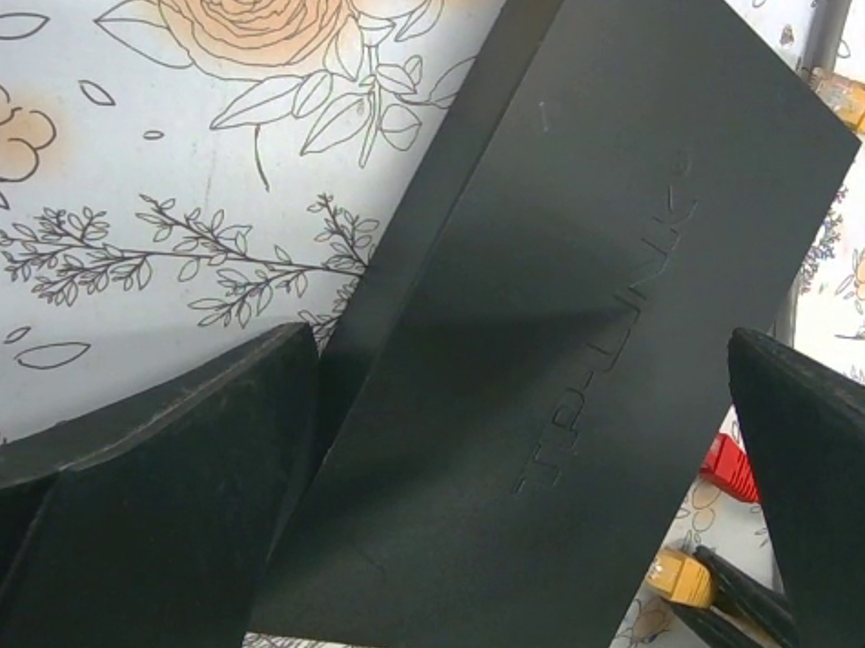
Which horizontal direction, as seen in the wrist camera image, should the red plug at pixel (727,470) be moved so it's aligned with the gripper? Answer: Left.
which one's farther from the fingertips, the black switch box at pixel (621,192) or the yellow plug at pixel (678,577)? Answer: The yellow plug.
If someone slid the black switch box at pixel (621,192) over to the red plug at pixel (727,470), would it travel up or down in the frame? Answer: Down.
